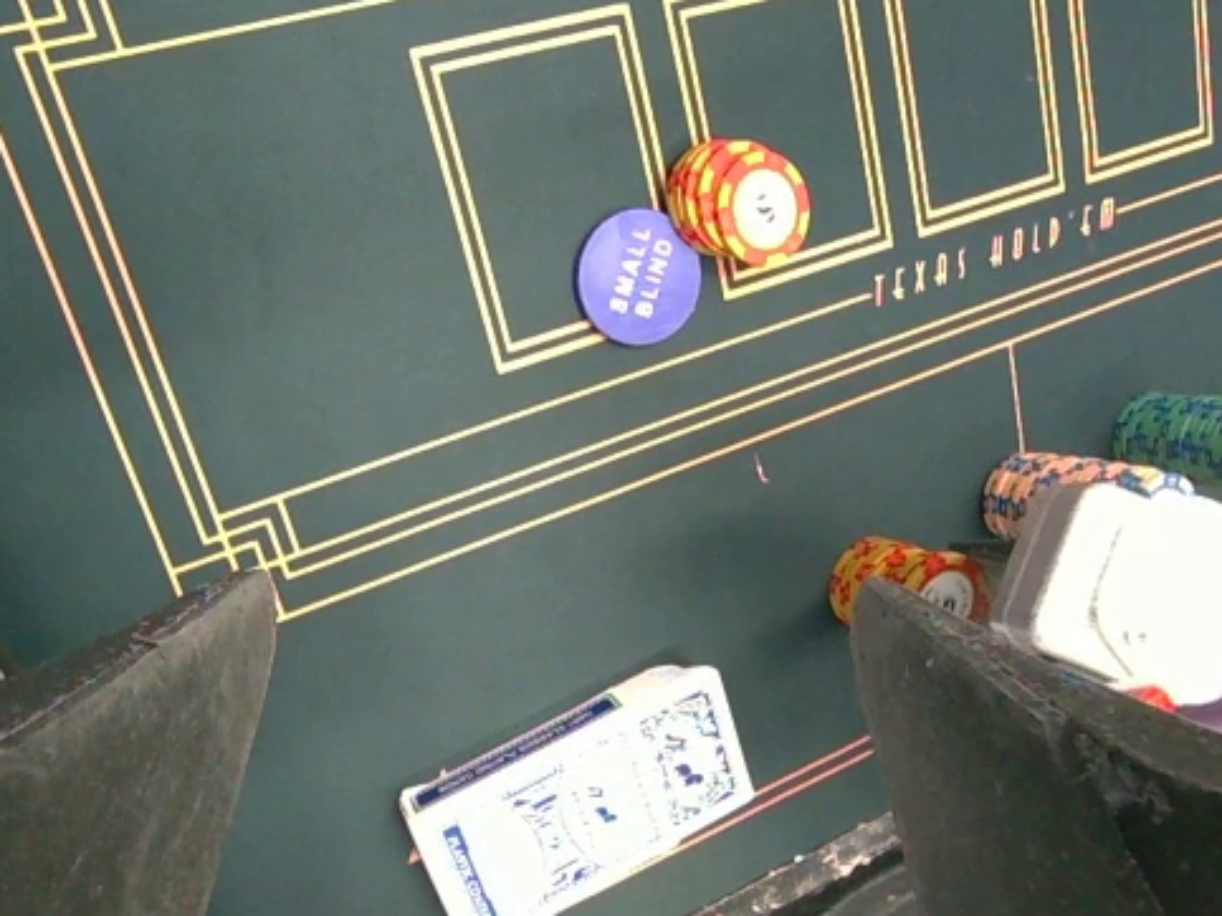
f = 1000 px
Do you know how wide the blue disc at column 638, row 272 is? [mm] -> 46mm
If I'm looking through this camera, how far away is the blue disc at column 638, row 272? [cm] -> 35.1cm
